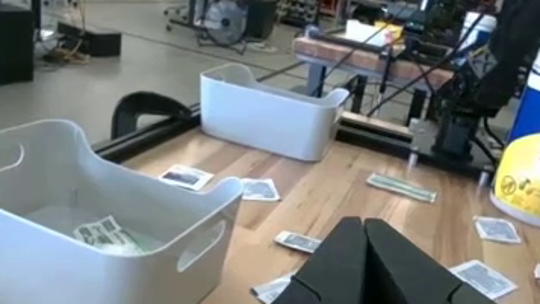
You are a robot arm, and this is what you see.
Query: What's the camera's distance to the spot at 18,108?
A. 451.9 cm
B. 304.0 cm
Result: B.
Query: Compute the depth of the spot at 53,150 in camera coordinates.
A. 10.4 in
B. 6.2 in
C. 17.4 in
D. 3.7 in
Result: C.
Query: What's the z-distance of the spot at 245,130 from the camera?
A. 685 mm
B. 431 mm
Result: A.
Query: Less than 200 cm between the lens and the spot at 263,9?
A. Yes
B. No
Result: B.
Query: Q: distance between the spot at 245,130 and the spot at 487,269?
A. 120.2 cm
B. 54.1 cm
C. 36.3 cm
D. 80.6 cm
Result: C.
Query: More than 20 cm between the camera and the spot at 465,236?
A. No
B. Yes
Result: B.
